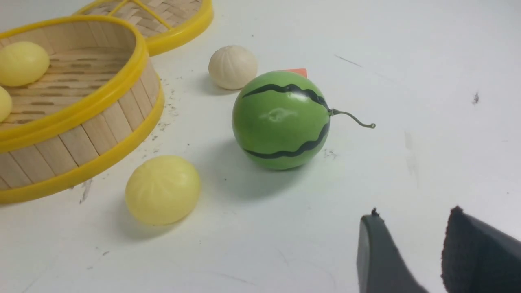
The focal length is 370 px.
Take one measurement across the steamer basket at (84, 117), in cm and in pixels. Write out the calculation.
Actual size ≈ 14.8 cm
Opposite edges: (12, 109), (162, 109)
Apparent size = 162 − 12 = 150 px
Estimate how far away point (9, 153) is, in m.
0.281
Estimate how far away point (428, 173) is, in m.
0.285
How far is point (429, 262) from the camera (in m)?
0.234
